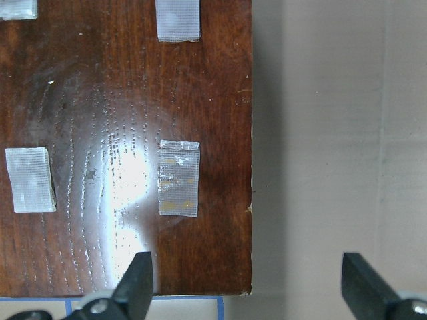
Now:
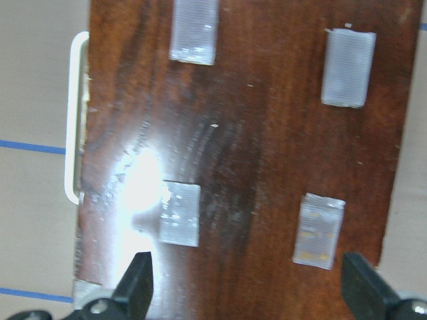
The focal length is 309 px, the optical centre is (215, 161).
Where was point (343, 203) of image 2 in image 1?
[200, 144]
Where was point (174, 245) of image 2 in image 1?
[31, 213]
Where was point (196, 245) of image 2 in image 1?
[54, 209]
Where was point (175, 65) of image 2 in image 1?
[1, 25]
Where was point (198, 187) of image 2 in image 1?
[44, 149]
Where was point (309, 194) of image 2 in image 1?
[163, 140]
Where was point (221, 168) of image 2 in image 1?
[67, 126]
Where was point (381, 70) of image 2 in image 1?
out of view
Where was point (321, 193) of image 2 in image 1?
[175, 137]
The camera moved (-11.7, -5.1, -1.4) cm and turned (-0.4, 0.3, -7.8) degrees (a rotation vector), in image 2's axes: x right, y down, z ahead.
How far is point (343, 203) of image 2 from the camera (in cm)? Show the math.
Same point in image 1: (200, 144)
Lens distortion: small
With the camera's turn undone = (200, 144) rotated by (0.4, -0.3, 7.8) degrees = (201, 140)
Disparity in x = 201 - 343 = -142 px
Pixels from centre = 201 - 215 = -14 px
Depth = (focal length * move right - pixels from centre * move ahead) / disparity = (309 * (-11.7) - (-14) * (-1.4)) / (-142) = (-3615.3 - 19.6) / (-142) = -3634.9 / (-142) = 25.6 cm
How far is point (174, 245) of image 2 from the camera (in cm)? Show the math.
Same point in image 1: (31, 213)
Lens distortion: small
With the camera's turn undone = (31, 213) rotated by (0.4, -0.3, 7.8) degrees = (24, 185)
Disparity in x = 24 - 174 = -150 px
Pixels from centre = 24 - 215 = -191 px
Depth = (focal length * move right - pixels from centre * move ahead) / disparity = (309 * (-11.7) - (-191) * (-1.4)) / (-150) = (-3615.3 - 267.4) / (-150) = -3882.7 / (-150) = 25.9 cm
